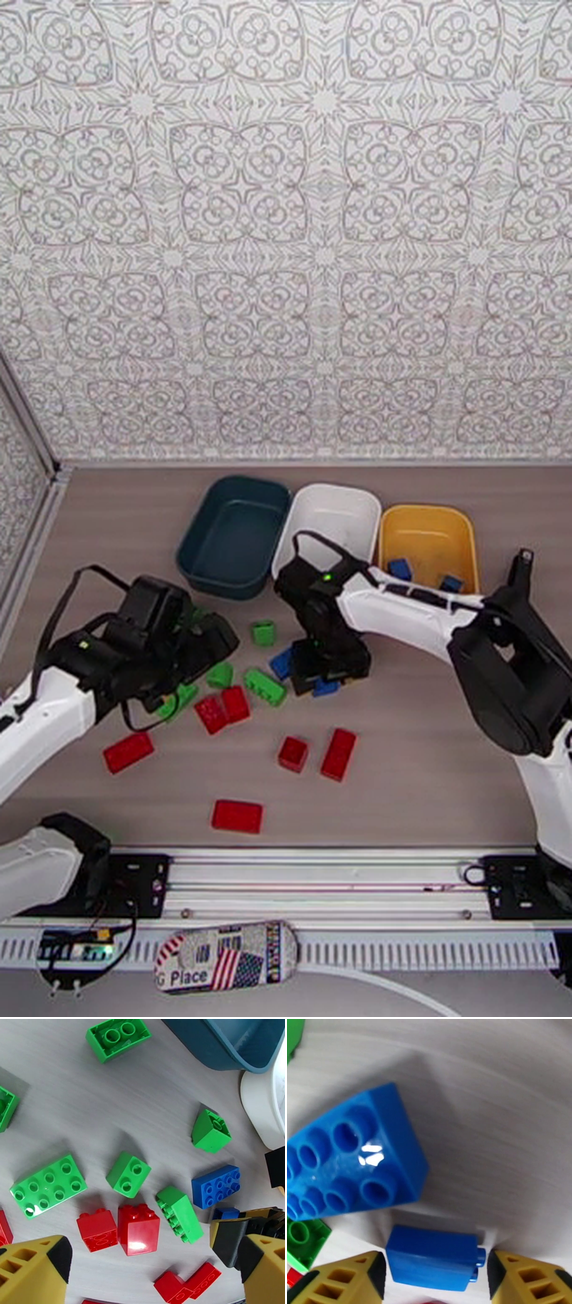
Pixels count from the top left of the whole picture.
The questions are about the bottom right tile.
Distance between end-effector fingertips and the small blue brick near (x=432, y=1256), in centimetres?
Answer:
2.2cm.
